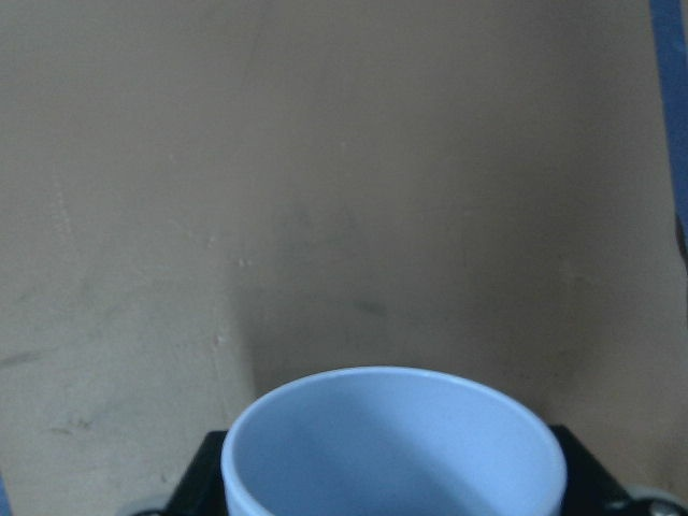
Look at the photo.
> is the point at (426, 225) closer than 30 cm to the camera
Yes
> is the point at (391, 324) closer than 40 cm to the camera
Yes
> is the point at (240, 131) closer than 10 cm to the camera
No
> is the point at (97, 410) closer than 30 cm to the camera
Yes
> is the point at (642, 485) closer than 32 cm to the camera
Yes
